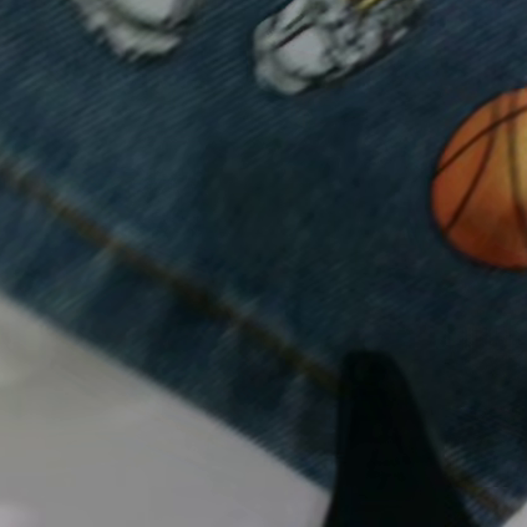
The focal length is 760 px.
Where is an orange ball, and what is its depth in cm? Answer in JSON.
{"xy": [520, 176], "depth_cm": 11.7}
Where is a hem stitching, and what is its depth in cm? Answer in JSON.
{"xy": [120, 256], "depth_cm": 11.4}
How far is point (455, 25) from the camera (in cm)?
11.0
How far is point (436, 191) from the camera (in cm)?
11.7
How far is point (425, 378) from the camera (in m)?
0.12
